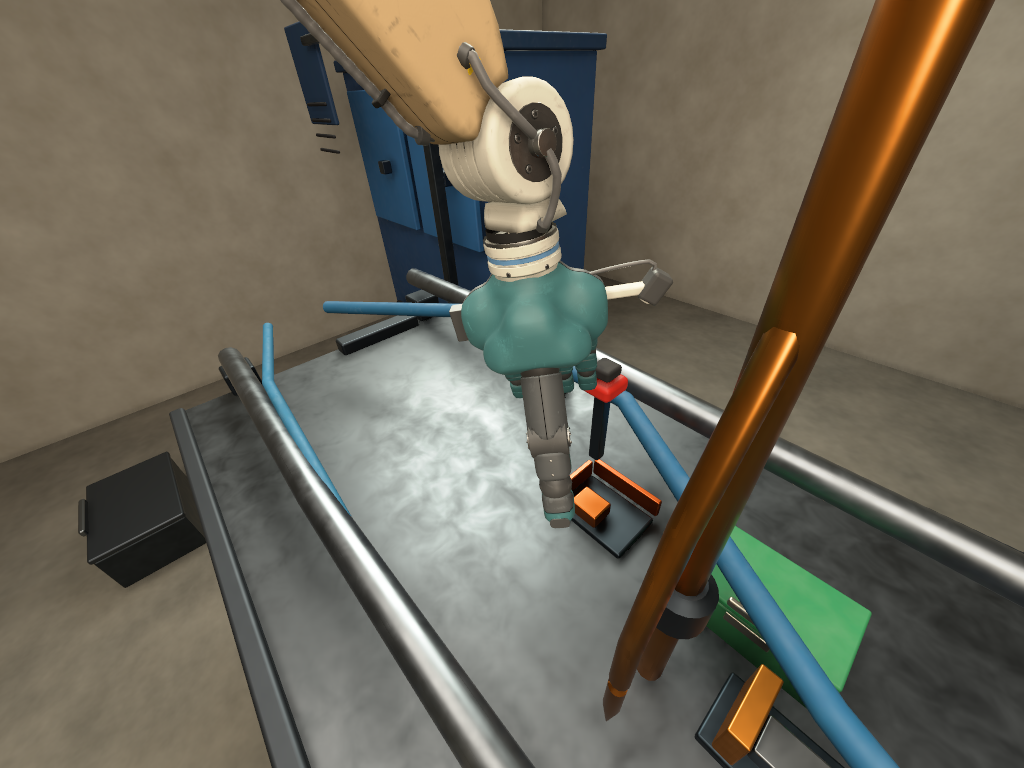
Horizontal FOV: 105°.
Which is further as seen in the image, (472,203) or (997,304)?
(997,304)

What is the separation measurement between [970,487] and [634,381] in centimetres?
195.4

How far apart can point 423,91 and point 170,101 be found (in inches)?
105.36

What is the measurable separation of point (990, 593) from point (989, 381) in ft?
7.57

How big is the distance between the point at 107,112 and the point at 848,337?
13.504 ft

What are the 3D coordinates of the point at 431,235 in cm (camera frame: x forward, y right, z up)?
(205.3, -41.6, 76.8)

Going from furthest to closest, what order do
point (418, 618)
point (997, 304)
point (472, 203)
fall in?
point (997, 304) → point (472, 203) → point (418, 618)

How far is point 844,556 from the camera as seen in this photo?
0.68m

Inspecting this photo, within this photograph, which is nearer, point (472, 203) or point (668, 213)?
point (472, 203)

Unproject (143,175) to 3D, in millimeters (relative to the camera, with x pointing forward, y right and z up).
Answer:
(1992, -1848, 1046)

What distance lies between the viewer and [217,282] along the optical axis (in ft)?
7.81

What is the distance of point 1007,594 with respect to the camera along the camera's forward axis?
485 millimetres

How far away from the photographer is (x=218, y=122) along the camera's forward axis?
2092 mm

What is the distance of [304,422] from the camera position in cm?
103.2

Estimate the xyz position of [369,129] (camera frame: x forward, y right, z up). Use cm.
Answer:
(205.4, -73.7, 131.7)

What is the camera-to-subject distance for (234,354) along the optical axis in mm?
1099

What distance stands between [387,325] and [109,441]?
2032mm

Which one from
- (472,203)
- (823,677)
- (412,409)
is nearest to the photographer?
(823,677)

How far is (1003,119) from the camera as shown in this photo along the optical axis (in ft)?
5.60

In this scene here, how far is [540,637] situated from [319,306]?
281.1 cm

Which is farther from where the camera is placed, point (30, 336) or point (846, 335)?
point (846, 335)

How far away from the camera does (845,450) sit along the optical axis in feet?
6.15

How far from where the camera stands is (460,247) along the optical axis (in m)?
1.97
